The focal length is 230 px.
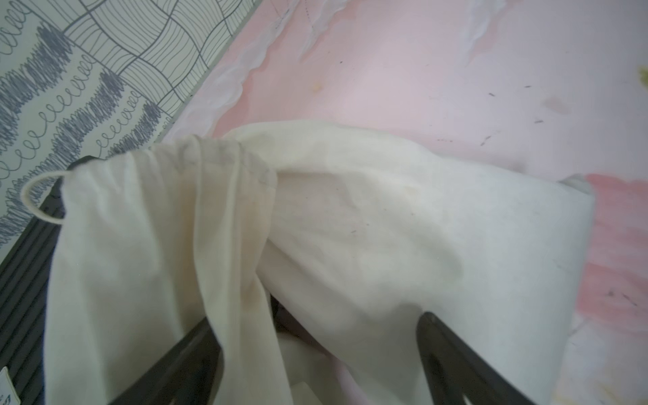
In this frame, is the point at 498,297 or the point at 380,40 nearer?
the point at 498,297

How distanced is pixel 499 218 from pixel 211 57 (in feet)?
1.443

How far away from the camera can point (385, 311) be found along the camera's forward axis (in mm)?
100

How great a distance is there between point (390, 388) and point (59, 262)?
0.436 ft

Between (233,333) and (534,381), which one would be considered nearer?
(233,333)

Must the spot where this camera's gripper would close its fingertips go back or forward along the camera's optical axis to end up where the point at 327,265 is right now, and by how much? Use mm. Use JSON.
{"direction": "forward", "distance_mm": 21}

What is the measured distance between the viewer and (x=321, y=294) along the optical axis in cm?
11.6

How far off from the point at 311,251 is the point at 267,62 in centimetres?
29.4

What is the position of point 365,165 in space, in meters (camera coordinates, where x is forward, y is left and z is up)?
(0.115, -0.023, 0.015)

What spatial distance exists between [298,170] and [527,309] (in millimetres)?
123

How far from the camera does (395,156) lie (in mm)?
115

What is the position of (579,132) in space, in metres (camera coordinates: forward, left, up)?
(0.184, -0.211, 0.049)

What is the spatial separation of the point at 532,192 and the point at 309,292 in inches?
4.76

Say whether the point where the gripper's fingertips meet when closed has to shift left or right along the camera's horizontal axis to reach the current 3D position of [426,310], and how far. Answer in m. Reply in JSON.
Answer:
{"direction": "right", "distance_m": 0.045}

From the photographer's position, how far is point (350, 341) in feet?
0.357

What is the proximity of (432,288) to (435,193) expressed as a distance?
3.9 cm

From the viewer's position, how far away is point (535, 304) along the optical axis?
0.323 ft

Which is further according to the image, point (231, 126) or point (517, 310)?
point (231, 126)

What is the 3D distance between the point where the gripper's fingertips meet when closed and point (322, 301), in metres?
0.020

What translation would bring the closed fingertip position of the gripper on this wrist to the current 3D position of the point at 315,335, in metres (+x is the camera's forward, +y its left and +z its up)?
(0.025, 0.003, -0.018)

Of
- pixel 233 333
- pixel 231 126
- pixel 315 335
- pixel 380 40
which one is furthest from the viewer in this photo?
pixel 231 126

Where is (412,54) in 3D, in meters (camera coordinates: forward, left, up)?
(0.254, -0.103, 0.149)

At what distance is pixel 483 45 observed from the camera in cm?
23.2

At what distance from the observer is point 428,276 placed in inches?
3.83

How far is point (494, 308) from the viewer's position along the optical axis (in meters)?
0.094

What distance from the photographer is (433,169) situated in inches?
4.36

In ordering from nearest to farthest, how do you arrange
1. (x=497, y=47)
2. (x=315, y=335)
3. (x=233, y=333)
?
(x=233, y=333) → (x=315, y=335) → (x=497, y=47)
